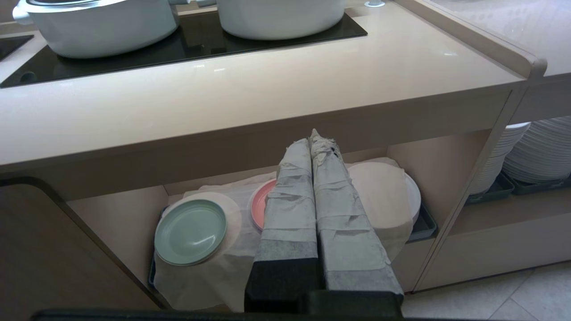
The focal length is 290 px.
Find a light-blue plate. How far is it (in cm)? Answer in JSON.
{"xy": [191, 230], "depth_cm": 77.1}
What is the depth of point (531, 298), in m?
1.027
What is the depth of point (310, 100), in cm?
44.7
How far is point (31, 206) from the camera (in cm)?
44.6
